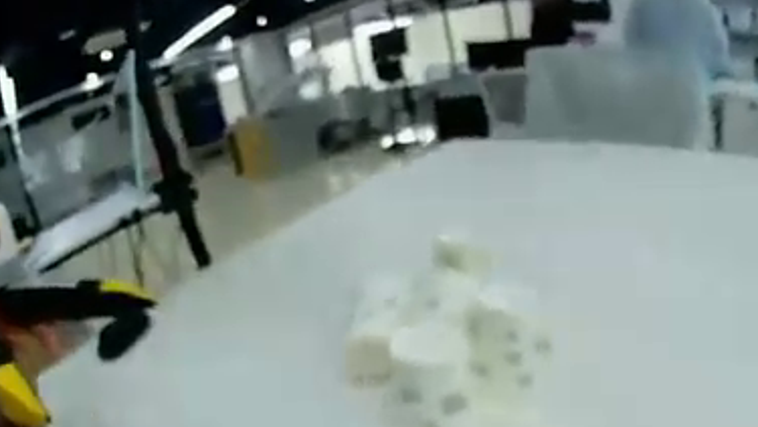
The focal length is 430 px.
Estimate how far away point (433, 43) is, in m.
4.836
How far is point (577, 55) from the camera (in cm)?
93.8
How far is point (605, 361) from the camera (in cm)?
32.2
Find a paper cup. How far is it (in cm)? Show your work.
Position in the image: (431, 397)
Edges: (390, 379), (469, 388)
Size in pixels = √((469 - 390)² + (388 - 379)²) = 80 px
True size ≈ 5.0 cm
Distance from the camera = focal length × true size / size in pixels = 430 × 5.0 / 80 = 26.9 cm
